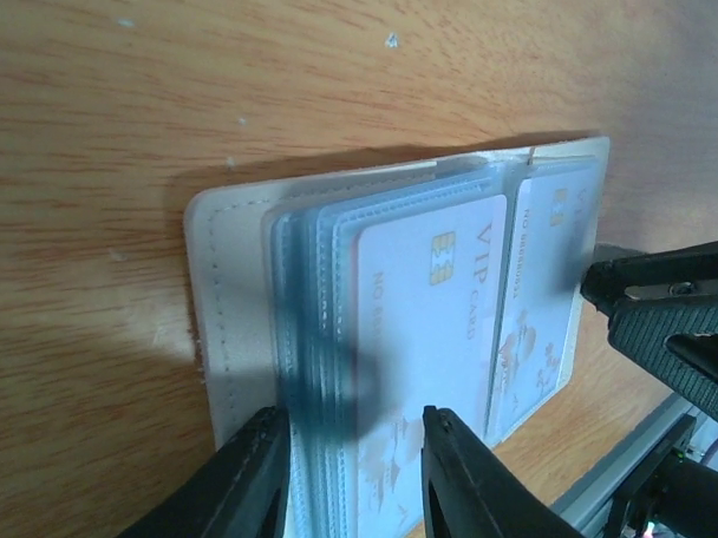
Input: What's the camera depth reading for pixel x=406, y=269? Reply in plain English.
Output: It's 99 mm away.
Input: Range to pixel x=430, y=164? Reply in plain English.
Output: I'd estimate 110 mm.
Input: pixel x=339, y=289 further than 60 mm from cam
Output: Yes.
Input: Please give distance of pixel x=406, y=269 from pixel x=191, y=32. Reply in plain English.
Output: ~58 mm
Input: Looking at this photo, what's the depth of pixel x=45, y=443? Reply in plain English.
Output: Looks like 70 mm.
Input: the depth at pixel x=273, y=94? Reply in plain English.
Output: 80 mm from the camera.
